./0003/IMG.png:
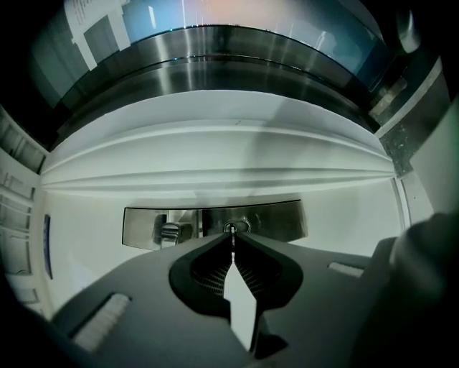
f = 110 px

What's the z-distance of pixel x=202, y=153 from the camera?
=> 157 millimeters
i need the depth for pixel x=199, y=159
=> 156 millimeters
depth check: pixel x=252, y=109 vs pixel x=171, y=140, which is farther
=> Pixel x=252, y=109
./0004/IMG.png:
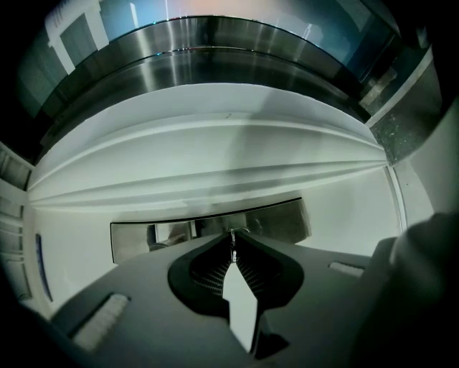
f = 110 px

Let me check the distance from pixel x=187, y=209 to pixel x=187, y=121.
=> 123 millimeters
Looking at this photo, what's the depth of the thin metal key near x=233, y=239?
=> 100 millimeters
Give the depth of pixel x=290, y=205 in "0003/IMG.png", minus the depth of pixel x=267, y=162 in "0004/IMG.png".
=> 32 millimeters
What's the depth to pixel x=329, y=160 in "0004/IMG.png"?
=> 157 millimeters
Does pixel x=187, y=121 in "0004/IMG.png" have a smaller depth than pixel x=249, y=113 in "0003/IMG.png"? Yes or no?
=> Yes
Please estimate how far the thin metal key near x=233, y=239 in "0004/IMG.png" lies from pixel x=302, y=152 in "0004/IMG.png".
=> 159 millimeters
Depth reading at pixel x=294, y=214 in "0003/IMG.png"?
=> 168 millimeters
